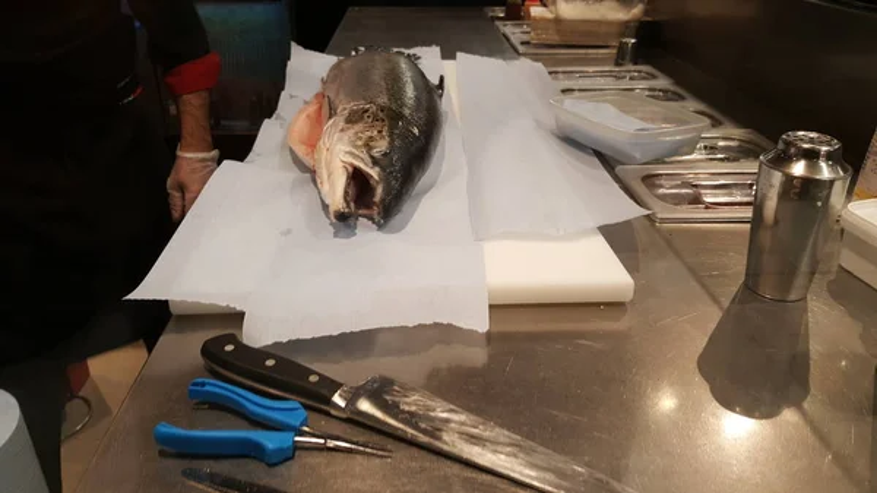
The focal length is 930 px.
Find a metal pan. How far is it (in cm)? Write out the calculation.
Position in the image: (693, 190)
Edge pixels: (624, 186), (753, 193)
Span in the image = √((753 − 624)² + (193 − 186)²) = 129 px
Real span ≈ 16.9 cm
Distance = focal length × real span ÷ span in the image = 930 × 16.9 ÷ 129 = 121.8 cm
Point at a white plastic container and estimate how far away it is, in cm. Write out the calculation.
Position in the image: (629, 125)
Edge pixels: (554, 113), (699, 136)
Span in the image = √((699 − 554)² + (136 − 113)²) = 147 px
Real span ≈ 20.5 cm
Distance = focal length × real span ÷ span in the image = 930 × 20.5 ÷ 147 = 129.7 cm
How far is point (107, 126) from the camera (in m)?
1.382
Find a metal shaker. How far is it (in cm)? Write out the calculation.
Position in the image: (794, 212)
Edge pixels: (772, 299), (816, 133)
Span in the image = √((816 − 772)² + (299 − 133)²) = 172 px
Real span ≈ 17.3 cm
Distance = focal length × real span ÷ span in the image = 930 × 17.3 ÷ 172 = 93.5 cm
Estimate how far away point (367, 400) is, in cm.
80.7
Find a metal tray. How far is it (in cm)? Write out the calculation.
Position in the image: (719, 148)
Edge pixels: (611, 164), (772, 142)
Span in the image = √((772 − 611)² + (164 − 142)²) = 162 px
Real span ≈ 24.0 cm
Distance = focal length × real span ÷ span in the image = 930 × 24.0 ÷ 162 = 137.8 cm
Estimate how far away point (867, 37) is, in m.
1.181
